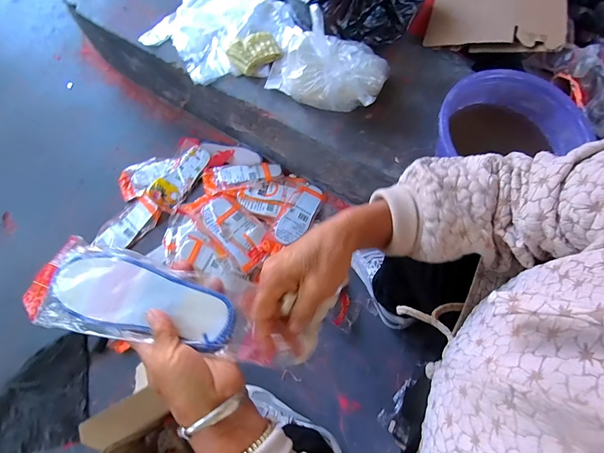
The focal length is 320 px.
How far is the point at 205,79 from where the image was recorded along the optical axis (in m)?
0.716

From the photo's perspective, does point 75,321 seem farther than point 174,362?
Yes

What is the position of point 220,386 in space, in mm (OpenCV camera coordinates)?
(-68, 134, 267)

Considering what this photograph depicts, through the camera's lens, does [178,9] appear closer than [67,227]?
Yes

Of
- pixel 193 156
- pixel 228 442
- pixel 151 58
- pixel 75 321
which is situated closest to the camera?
pixel 228 442

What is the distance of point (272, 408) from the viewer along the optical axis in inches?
24.79

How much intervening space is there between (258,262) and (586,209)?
59.6cm

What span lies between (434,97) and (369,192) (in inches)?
10.57

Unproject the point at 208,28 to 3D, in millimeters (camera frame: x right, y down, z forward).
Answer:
(-220, -464, 755)

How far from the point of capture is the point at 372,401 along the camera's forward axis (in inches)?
27.50

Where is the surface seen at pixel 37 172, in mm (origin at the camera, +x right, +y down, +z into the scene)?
(-769, -157, 928)

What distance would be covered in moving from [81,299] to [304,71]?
532mm

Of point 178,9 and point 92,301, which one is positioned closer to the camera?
point 92,301

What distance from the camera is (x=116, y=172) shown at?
940mm

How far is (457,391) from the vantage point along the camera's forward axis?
22.5 cm

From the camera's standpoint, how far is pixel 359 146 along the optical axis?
700 mm

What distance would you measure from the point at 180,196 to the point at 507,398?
78.2 centimetres

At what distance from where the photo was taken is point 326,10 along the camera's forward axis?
68.3 centimetres

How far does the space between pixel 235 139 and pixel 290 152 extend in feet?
0.595

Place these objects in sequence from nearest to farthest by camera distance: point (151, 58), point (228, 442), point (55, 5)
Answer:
point (228, 442) < point (151, 58) < point (55, 5)

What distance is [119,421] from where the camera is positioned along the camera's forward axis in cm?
46.1

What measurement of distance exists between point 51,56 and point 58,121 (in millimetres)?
184

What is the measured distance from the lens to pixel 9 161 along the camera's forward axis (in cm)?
93.5
